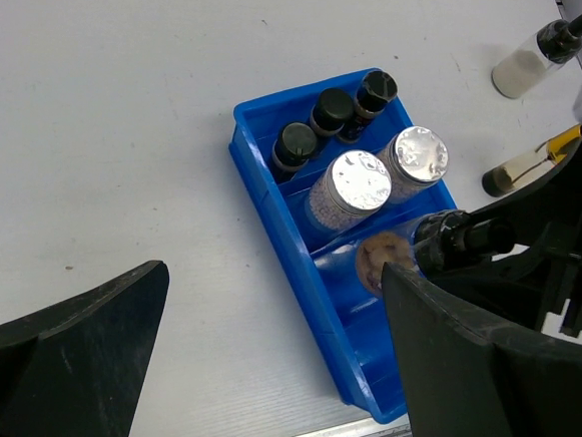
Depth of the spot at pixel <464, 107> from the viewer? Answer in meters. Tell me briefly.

Its depth is about 0.612 m.

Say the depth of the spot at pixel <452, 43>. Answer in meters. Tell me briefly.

Close to 0.645 m.

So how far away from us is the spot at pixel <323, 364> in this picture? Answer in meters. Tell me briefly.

0.443 m, roughly.

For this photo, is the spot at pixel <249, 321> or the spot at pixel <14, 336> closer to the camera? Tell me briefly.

It looks like the spot at pixel <14, 336> is nearer.

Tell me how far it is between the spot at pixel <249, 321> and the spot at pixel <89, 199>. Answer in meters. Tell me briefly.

approx 0.220 m

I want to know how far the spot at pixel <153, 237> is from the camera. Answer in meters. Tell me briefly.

The camera is 0.433 m from the spot at pixel <153, 237>.

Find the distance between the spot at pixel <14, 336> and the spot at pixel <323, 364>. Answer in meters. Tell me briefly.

Somewhere around 0.404 m.

